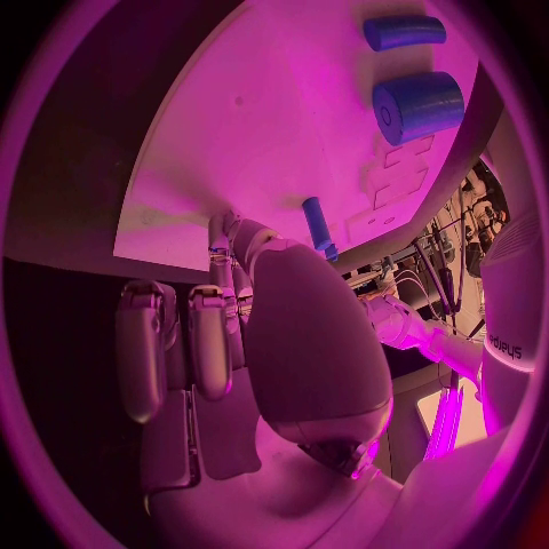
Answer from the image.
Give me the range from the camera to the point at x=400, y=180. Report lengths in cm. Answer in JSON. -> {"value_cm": 11.2}
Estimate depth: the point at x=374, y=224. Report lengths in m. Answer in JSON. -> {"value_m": 0.227}
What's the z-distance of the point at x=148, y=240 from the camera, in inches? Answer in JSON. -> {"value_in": 5.1}
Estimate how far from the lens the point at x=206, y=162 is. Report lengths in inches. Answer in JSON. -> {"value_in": 3.4}
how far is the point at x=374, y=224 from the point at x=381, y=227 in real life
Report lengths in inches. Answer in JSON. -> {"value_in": 1.5}
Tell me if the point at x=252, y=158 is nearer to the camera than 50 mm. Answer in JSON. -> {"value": false}
